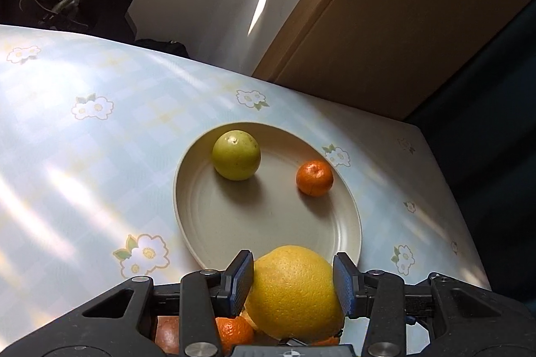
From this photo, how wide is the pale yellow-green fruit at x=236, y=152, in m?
about 0.05 metres

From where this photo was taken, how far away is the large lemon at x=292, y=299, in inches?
about 5 inches

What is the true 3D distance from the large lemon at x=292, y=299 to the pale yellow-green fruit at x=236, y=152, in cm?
about 17 centimetres

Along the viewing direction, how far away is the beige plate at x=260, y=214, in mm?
about 297 millimetres

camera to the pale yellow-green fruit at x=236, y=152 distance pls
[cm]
about 27 centimetres

